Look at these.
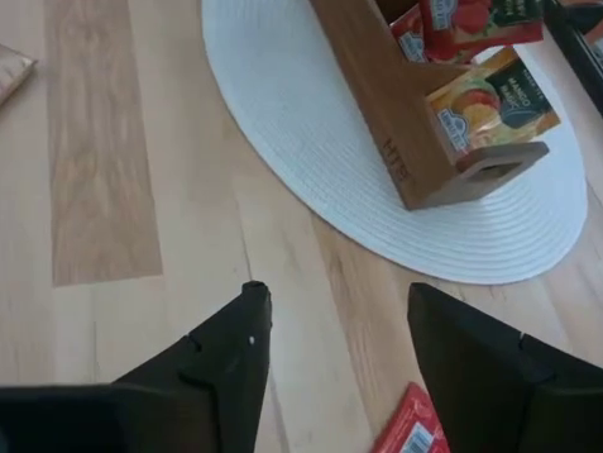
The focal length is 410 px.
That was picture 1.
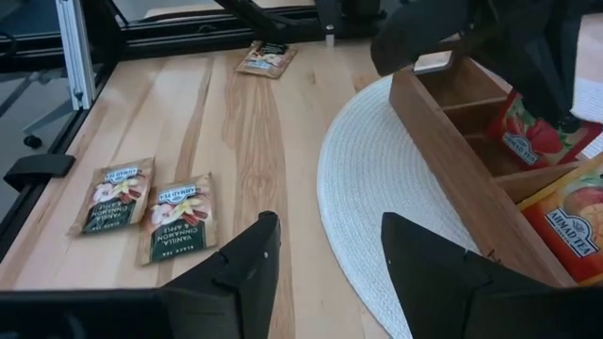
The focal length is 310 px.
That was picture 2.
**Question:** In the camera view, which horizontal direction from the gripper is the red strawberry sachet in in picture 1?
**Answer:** right

